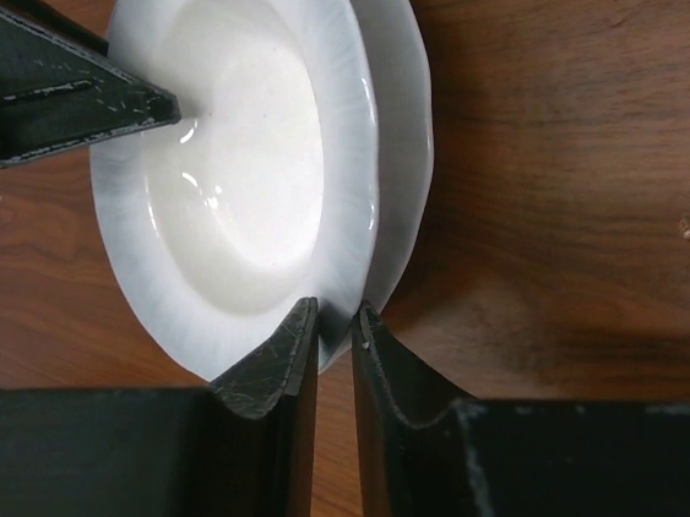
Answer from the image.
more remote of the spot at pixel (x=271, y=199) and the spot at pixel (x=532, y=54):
the spot at pixel (x=271, y=199)
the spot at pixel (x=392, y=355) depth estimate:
3.8 inches
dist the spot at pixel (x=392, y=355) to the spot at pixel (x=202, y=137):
6.7 inches
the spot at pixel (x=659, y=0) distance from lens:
5.9 inches
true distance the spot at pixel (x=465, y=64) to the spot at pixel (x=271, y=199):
3.8 inches
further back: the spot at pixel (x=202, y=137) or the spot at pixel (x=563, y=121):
the spot at pixel (x=202, y=137)
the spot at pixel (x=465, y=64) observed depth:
7.3 inches
